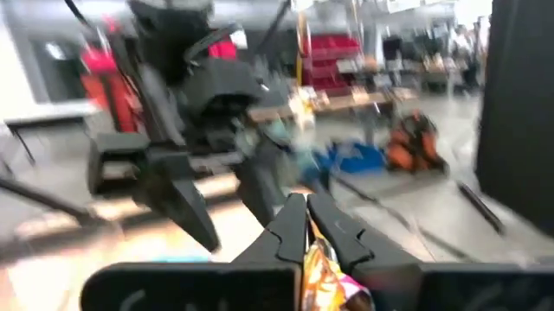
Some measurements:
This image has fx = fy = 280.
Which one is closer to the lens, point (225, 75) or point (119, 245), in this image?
point (225, 75)
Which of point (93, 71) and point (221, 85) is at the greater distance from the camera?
point (93, 71)
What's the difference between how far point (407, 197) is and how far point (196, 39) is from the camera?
213.4 cm
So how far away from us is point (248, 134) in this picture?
27.5 cm
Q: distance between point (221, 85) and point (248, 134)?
7.1 cm
